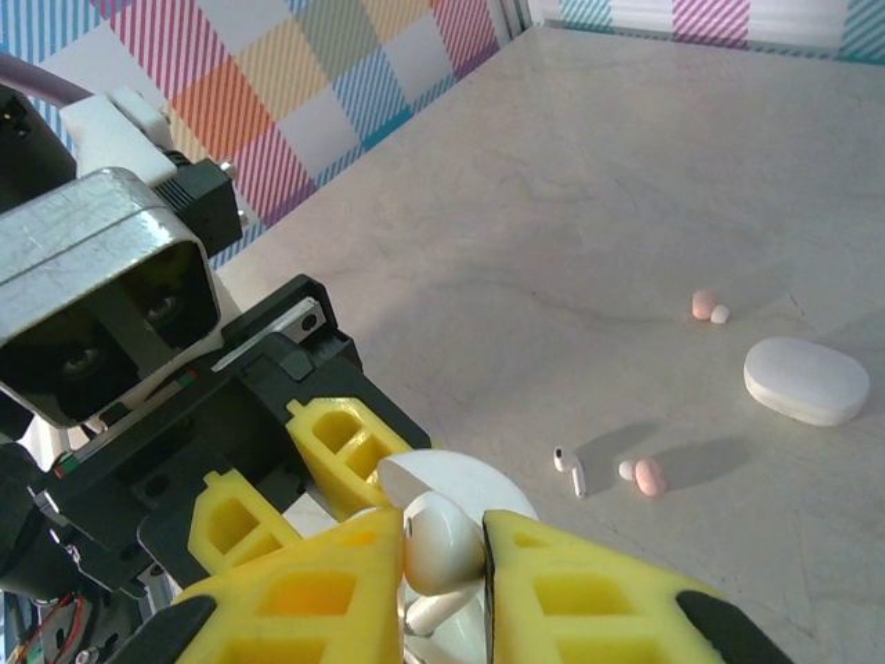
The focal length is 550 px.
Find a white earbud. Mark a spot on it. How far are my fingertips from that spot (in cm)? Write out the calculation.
Where the fingertips would meet: at (444, 538), depth ≈ 9.3 cm
White earbud: at (444, 549), depth ≈ 8.6 cm
Ahead = object depth - fingertip depth = 8.6 - 9.3 = -0.7 cm
Right of the fingertips ≈ 0.0 cm
Down from the fingertips ≈ -0.1 cm
Distance = sqrt(ahead^2 + right^2 + down^2) = sqrt((-0.7)^2 + 0.0^2 + (-0.1)^2) = 0.7 cm
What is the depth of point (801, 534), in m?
0.274
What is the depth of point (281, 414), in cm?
14.5
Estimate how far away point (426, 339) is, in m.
0.455
